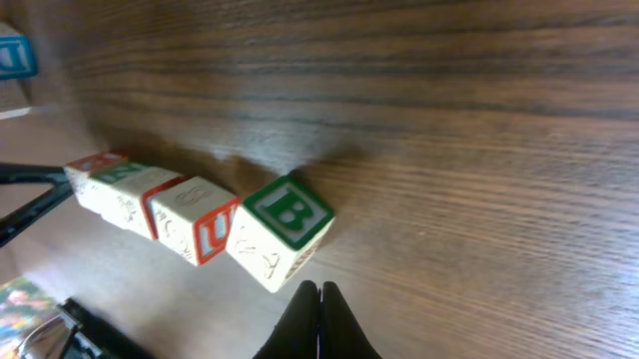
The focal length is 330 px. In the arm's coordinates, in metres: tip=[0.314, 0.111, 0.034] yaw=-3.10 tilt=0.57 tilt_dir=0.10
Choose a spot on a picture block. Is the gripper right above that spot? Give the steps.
Picture block: at (283, 220)
Where the gripper would land: (376, 226)
Gap right in the image ≈ -0.029 m
Gap up in the image ≈ 0.004 m
Image right, in the arm's axes = (cos(yaw), sin(yaw)) = (cos(-3.10), sin(-3.10)) = (-0.999, -0.042)
Image up, in the arm's axes = (-sin(yaw), cos(yaw)) = (0.042, -0.999)
Move = gap right × image right + gap up × image up = -0.029 × (-0.999, -0.042) + 0.004 × (0.042, -0.999) = (0.029, -0.003) m
New position = tip + move = (0.314, 0.111) + (0.029, -0.003) = (0.343, 0.108) m
Length of the move = √(0.029² + (-0.003)²) = 0.029 m
Lined up (within 0.02 m)? 0.029 ≥ 0.02, so no
